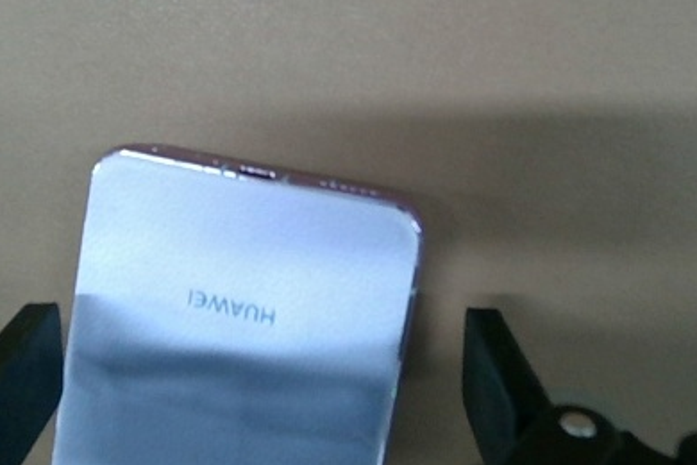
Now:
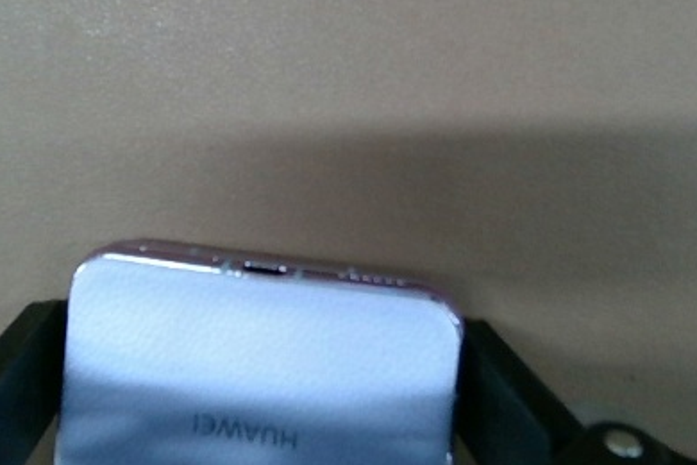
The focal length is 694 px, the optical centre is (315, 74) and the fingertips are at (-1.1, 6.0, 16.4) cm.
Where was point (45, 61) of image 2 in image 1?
out of view
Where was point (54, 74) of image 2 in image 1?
[60, 5]
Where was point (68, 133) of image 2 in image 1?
[72, 57]
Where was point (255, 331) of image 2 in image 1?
[245, 224]
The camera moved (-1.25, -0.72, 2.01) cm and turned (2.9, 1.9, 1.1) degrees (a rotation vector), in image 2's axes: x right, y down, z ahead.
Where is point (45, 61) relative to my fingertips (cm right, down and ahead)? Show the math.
Match in image 1: out of view, so can't triangulate
Depth ≈ 15.1 cm
Right of the camera = (x − centre x) × depth ÷ focal length = (45 − 315) × 15.1 ÷ 694 = -5.9 cm
Down from the camera = (y − centre y) × depth ÷ focal length = (61 − 74) × 15.1 ÷ 694 = -0.3 cm
From the fingertips = (right, down, depth) − fingertips = (-5.9, -0.3, 15.1) − (-1.1, 6.0, 16.4) = (-4.8, -6.3, -1.3) cm
Between the fingers? no
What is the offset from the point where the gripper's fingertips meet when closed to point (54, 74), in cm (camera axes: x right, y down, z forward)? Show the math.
Match in image 1: (60, 5)
Lens distortion: small
Corrected for the turn = (60, 5) rotated by (-2.9, -1.9, -1.1) degrees = (34, 45)
Shift in y = 45 − 74 = -29 px
Pixels from centre = 45 − 74 = -29 px
Depth = (focal length × move down − pixels from centre × move ahead) ÷ shift = (694 × (-0.72) − (-29) × 2.01) ÷ (-29) = (-499.68 − (-58.29)) ÷ (-29) = -441.39 ÷ (-29) = 15.2 cm
Right of the camera = (x − centre x) × depth ÷ focal length = (54 − 315) × 15.2 ÷ 694 = -5.7 cm
Down from the camera = (y − centre y) × depth ÷ focal length = (74 − 74) × 15.2 ÷ 694 = 0.0 cm
From the fingertips = (right, down, depth) − fingertips = (-5.7, 0.0, 15.2) − (-1.1, 6.0, 16.4) = (-4.6, -6.0, -1.2) cm
Between the fingers? no
